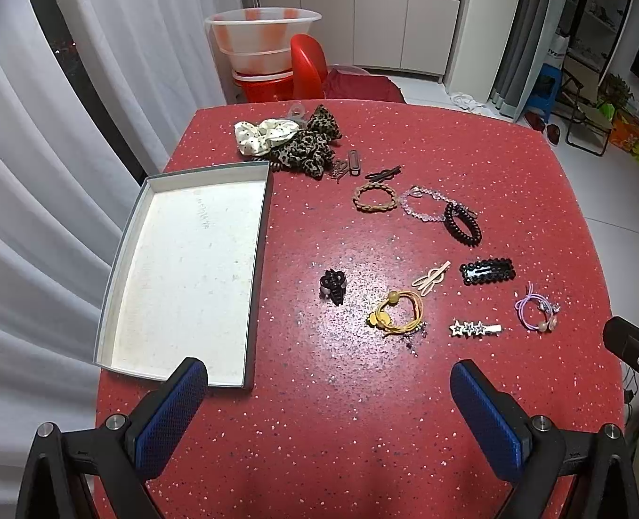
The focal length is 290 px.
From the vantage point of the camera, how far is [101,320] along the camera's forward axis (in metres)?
0.291

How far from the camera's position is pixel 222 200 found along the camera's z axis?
0.395 metres

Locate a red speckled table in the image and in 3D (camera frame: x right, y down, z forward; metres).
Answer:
(370,426), at (0.051, 0.168, 0.256)

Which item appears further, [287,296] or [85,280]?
[85,280]

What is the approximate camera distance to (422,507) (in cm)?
20.6

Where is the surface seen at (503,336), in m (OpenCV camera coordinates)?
(0.219, 0.088, 0.287)

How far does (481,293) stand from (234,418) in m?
0.318

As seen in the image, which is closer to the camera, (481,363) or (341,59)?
(481,363)

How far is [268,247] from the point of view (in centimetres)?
36.0

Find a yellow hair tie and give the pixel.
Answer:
(396,315)

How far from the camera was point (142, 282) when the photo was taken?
34.4cm

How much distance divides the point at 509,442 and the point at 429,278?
0.915 ft

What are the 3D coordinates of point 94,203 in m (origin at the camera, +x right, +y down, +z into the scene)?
(-0.436, -0.116, 0.434)

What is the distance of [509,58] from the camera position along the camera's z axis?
1091 millimetres

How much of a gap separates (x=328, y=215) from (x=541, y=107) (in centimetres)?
199.5

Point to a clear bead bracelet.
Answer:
(423, 205)

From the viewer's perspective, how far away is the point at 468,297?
31.3cm

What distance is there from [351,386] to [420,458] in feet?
0.360

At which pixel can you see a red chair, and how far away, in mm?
(307, 65), 715 mm

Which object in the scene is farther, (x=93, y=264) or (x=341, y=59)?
(x=341, y=59)

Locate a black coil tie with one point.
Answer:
(462, 223)

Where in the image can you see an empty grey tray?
(192, 274)

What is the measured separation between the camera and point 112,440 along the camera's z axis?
0.054 metres
